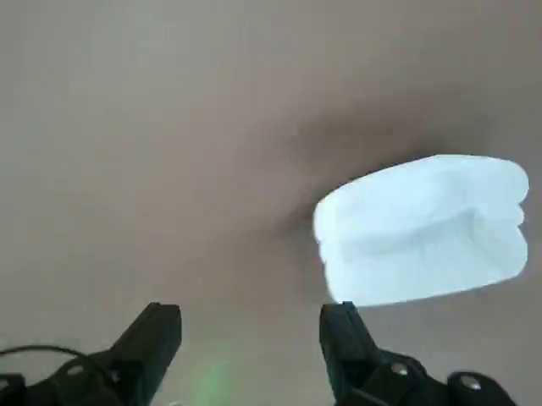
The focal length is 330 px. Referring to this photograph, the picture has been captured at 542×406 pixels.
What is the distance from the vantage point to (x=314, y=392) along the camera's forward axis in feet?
1.22

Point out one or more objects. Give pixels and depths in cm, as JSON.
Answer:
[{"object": "white snack box", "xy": [423, 232], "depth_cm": 26.7}, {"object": "table", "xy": [195, 194], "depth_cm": 27.0}]

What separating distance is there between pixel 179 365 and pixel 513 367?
1.172ft

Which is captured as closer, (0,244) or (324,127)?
(324,127)

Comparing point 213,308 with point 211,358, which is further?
point 211,358

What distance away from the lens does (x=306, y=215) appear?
10.78 inches

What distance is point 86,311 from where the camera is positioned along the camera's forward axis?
332 millimetres

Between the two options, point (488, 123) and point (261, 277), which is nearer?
point (488, 123)

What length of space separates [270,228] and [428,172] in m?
0.13

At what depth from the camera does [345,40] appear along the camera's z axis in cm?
21.7

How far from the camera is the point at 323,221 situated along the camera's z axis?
9.61 inches

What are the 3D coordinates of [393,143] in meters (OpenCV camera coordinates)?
(0.090, -0.047, 0.245)

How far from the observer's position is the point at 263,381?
36.7cm

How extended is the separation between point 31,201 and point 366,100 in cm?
28.8

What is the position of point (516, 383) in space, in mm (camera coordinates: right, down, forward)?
(263, 192, 353)

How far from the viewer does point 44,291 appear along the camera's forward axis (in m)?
0.32

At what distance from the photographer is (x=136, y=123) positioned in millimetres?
247

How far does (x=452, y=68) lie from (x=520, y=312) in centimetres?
24.3
